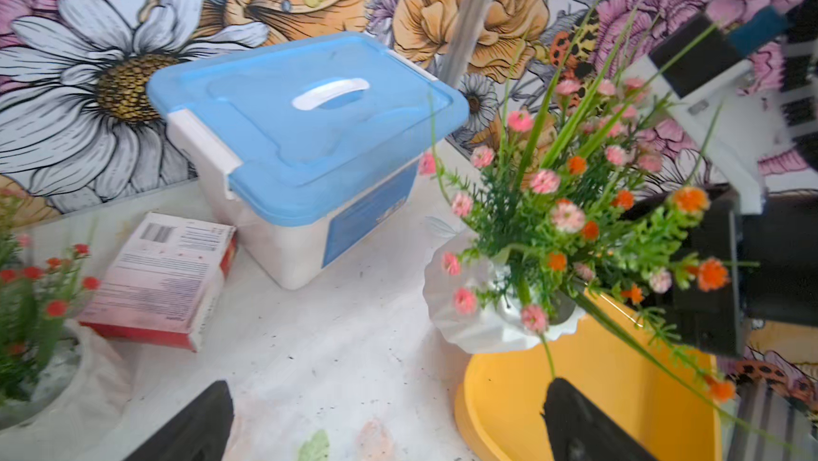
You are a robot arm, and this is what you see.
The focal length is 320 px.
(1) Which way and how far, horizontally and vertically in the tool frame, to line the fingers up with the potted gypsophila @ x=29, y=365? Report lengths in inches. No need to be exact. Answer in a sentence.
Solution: The in-plane displacement from the gripper axis to the potted gypsophila @ x=29, y=365 amounts to 10 in to the left and 4 in down.
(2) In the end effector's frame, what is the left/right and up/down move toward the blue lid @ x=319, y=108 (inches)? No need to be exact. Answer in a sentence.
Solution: Pointing the fingers straight at the blue lid @ x=319, y=108 calls for a shift of 3 in to the left and 1 in up.
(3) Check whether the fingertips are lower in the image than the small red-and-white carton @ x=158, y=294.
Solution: Yes.
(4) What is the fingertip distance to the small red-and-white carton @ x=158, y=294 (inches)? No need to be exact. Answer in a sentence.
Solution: Right now, the small red-and-white carton @ x=158, y=294 is 13 in from the gripper tips.
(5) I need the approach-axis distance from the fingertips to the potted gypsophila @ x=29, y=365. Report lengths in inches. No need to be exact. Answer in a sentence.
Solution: The fingertips would come level with the potted gypsophila @ x=29, y=365 after a forward move of 4 in.
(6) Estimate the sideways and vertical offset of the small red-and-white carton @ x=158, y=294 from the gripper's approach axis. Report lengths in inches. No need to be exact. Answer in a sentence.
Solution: To center the small red-and-white carton @ x=158, y=294 on the tool axis, the gripper moves 9 in to the left and 5 in down.
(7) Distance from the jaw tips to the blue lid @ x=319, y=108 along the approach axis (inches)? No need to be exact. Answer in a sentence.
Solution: Along the tool axis, the blue lid @ x=319, y=108 sits beyond the tool tip by 12 in.
